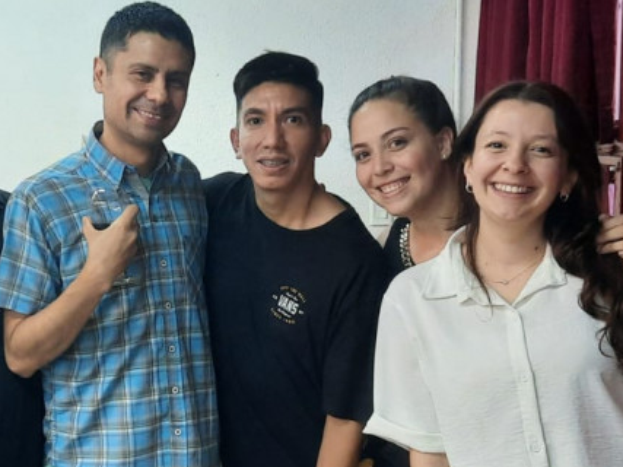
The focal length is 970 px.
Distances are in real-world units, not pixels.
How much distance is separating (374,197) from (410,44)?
130 cm

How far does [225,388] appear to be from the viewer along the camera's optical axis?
5.67 ft

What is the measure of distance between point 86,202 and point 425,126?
585 millimetres

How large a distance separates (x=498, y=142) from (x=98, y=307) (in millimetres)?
678

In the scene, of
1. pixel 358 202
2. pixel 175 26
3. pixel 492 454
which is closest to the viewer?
pixel 492 454

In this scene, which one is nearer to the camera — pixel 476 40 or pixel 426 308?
pixel 426 308

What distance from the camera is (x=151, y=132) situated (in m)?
1.62

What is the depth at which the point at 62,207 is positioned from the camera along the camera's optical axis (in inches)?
62.4

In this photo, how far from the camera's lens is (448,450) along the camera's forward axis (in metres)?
1.41

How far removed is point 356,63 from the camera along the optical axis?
289 centimetres

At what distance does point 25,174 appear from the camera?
118 inches

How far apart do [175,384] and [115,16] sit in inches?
25.0

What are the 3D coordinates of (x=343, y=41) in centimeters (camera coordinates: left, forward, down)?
(-8, 290, -55)

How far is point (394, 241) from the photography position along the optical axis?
5.83 ft

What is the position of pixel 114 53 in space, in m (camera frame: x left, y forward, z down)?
(0.33, 1.63, -0.30)

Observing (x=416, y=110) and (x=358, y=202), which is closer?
(x=416, y=110)

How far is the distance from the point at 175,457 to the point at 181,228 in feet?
1.30

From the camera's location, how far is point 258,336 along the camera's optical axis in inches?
67.6

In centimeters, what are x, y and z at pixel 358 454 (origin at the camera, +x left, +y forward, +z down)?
(-8, 171, 39)

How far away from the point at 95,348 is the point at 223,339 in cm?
24

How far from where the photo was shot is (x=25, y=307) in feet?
5.07

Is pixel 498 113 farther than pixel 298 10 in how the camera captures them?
No

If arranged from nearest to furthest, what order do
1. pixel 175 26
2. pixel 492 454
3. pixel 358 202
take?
pixel 492 454 → pixel 175 26 → pixel 358 202
